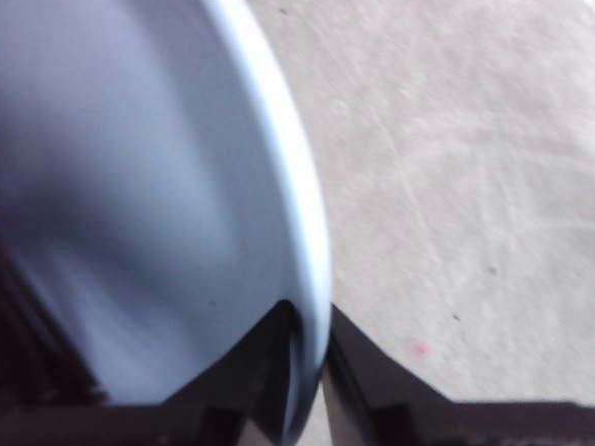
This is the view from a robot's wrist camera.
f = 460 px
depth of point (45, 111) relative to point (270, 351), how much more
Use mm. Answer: approx. 70 mm
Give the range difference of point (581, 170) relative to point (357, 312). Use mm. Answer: approx. 124 mm
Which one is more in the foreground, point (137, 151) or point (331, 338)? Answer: point (331, 338)
